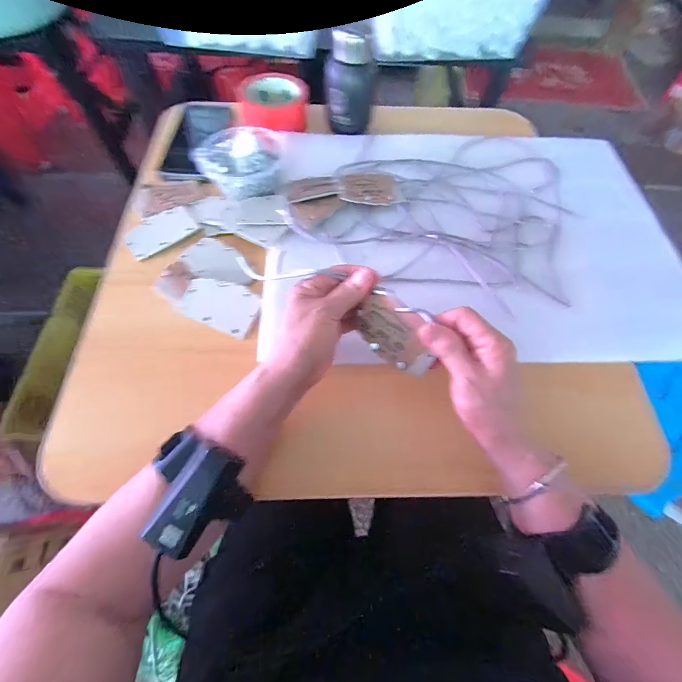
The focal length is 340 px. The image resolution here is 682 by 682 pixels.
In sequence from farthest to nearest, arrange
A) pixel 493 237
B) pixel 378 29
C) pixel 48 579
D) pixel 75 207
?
pixel 75 207 > pixel 378 29 > pixel 493 237 > pixel 48 579

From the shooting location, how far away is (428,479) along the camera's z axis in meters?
0.309

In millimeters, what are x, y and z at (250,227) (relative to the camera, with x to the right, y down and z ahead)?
(-113, -142, 424)

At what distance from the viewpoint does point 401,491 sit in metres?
0.311

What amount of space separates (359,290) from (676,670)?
1.120 ft

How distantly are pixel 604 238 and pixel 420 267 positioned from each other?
31.1 cm

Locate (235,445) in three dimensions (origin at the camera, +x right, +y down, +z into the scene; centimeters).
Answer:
(-8.1, 8.0, 26.0)

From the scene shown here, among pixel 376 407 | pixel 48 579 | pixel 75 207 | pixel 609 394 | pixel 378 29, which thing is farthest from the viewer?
pixel 75 207

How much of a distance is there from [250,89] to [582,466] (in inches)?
26.96

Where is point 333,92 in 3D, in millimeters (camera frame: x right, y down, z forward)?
(-11, -353, 483)

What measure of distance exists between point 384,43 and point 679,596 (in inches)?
40.66

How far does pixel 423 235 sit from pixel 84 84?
2.876ft

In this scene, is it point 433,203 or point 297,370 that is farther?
point 433,203

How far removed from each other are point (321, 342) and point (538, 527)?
227 mm

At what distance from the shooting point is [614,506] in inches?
25.14

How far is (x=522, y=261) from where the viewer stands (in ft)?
1.368

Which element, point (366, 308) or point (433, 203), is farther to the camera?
point (433, 203)

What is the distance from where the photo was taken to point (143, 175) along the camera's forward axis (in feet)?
1.550

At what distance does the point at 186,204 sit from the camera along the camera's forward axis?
447mm

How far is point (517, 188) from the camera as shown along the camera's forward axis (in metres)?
0.466

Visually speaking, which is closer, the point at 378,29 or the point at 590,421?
the point at 590,421

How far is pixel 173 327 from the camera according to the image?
0.590 m

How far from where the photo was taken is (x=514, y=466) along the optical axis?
0.872 feet
